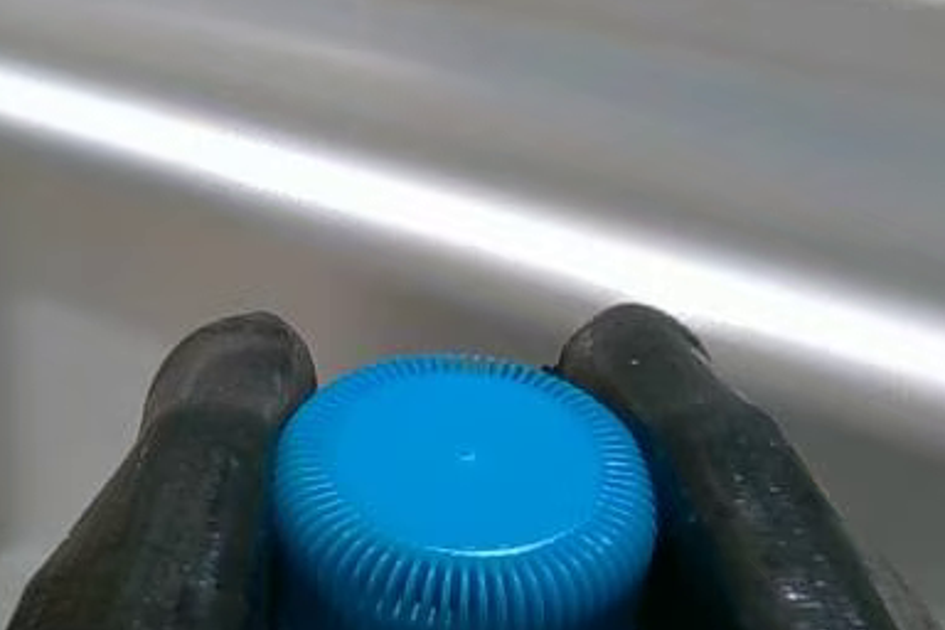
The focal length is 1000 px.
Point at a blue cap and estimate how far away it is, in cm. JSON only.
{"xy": [463, 498], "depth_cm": 7.1}
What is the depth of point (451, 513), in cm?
7.0
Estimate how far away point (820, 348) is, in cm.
13.5
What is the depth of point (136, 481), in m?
0.07
